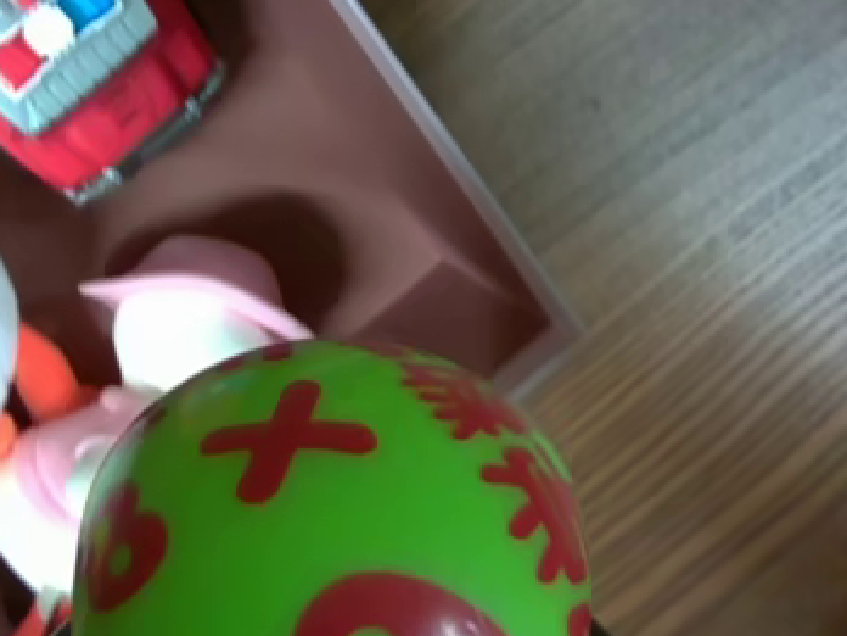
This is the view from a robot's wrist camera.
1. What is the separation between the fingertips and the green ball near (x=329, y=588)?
Right now, the green ball near (x=329, y=588) is 3.8cm from the gripper tips.
